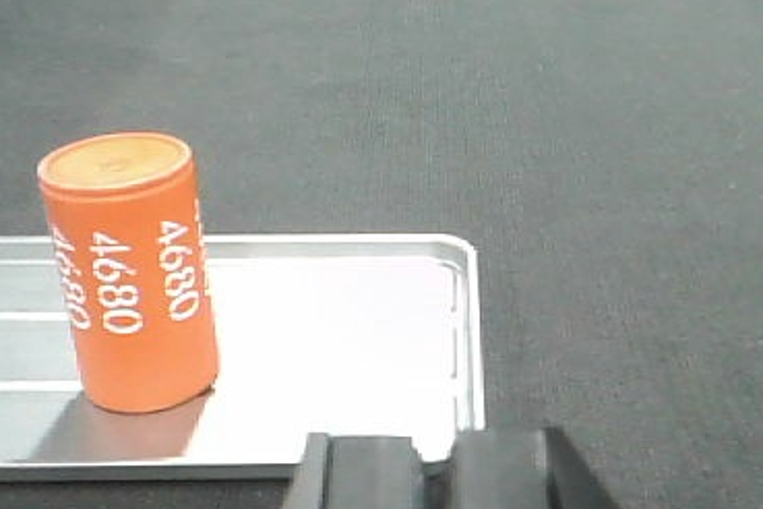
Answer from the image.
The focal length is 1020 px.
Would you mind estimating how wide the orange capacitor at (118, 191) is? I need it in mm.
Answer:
about 44 mm
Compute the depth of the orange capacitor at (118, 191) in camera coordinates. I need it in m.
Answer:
about 0.304 m
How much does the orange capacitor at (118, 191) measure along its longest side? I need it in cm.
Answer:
about 8.9 cm
